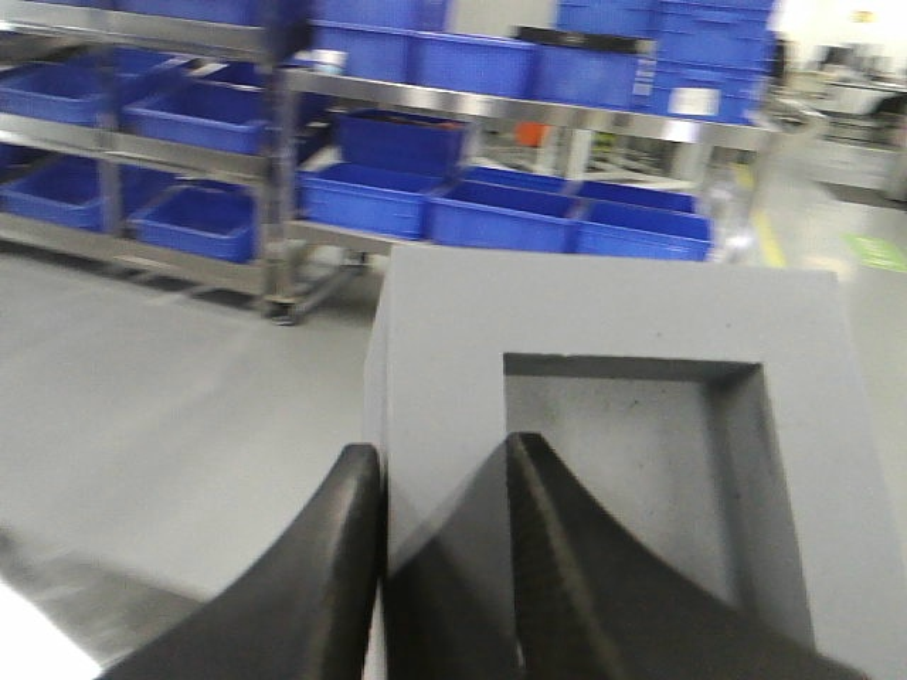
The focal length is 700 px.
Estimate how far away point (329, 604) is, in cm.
7.2
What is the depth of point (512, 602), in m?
0.110
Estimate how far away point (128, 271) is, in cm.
284.5
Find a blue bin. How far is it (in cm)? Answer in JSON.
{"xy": [476, 216], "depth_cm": 226.2}
